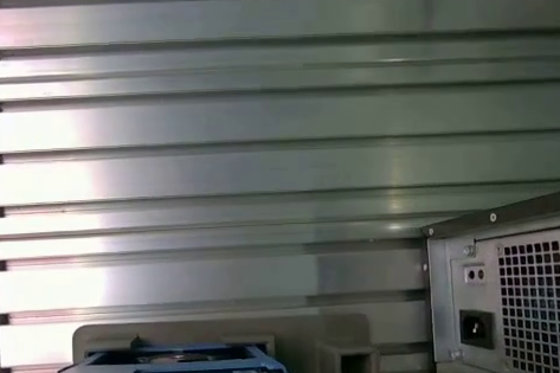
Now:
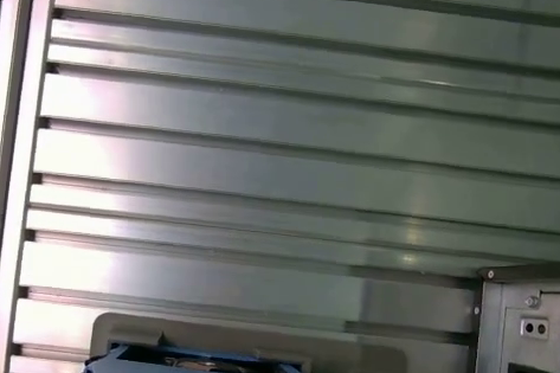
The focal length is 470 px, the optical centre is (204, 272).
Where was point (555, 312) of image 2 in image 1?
[488, 256]
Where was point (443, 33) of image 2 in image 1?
[354, 15]
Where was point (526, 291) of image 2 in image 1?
[464, 242]
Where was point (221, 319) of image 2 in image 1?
[191, 313]
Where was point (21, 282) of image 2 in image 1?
[0, 310]
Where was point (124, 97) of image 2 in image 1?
[69, 123]
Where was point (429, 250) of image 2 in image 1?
[373, 218]
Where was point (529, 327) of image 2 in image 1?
[471, 274]
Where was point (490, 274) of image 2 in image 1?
[430, 231]
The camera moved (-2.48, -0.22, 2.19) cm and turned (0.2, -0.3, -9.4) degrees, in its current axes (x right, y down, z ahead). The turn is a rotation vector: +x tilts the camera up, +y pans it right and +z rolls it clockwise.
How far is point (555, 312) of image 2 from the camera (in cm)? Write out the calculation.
In image 1: (488, 256)
Lens distortion: too large to triangulate
Estimated depth ≈ 27.5 cm
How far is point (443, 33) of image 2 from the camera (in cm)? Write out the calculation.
In image 1: (354, 15)
Lens distortion: small
With the camera's turn undone = (354, 15) rotated by (-0.2, 0.3, 9.4) degrees = (396, 45)
Parallax in x = 396 - 443 = -47 px
Pixels from centre = 396 - 204 = 192 px
Depth = (focal length × move right - pixels from centre × move ahead) / parallax = (470 × (-2.48) - 192 × 2.19) / (-47) = (-1165.6 - 420.48) / (-47) = -1586.08 / (-47) = 33.7 cm
